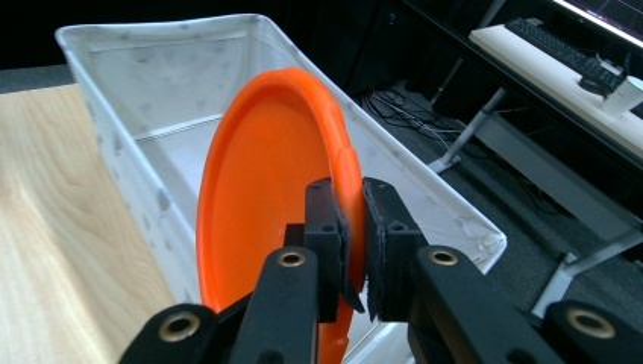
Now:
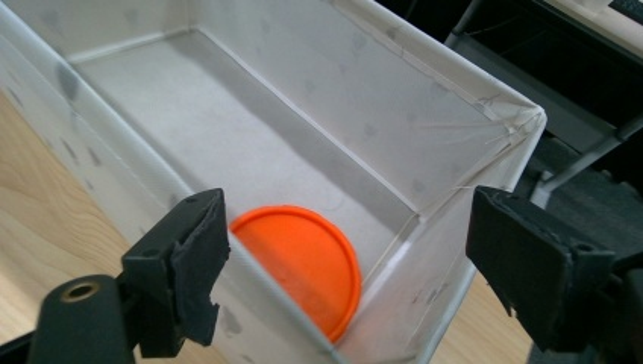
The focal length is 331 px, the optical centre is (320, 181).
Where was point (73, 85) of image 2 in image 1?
[166, 204]
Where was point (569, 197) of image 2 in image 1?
[595, 285]
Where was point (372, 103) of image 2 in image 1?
hidden
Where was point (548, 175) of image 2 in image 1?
[572, 258]
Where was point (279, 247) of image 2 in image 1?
hidden
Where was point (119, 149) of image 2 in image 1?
[187, 248]
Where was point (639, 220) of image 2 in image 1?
out of view
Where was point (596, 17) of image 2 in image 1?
[613, 122]
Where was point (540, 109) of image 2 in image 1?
[503, 236]
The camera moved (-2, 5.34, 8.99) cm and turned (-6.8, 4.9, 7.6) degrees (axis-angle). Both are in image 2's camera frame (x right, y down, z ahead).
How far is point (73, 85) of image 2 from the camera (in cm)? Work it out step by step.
In image 1: (166, 204)
Lens distortion: small
Corrected for the turn = (166, 204) rotated by (6.8, -4.9, -7.6) degrees = (133, 188)
Shift in y = 188 − 85 = 103 px
Pixels from centre = 188 − 181 = 7 px
Depth = (focal length × move down − pixels from centre × move ahead) / shift = (331 × 5.34 − 7 × 8.99) / 103 = (1767.54 − 62.93) / 103 = 1704.61 / 103 = 16.5 cm
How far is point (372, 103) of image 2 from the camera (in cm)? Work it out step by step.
In image 1: hidden, so can't triangulate
Depth ≈ 39.3 cm
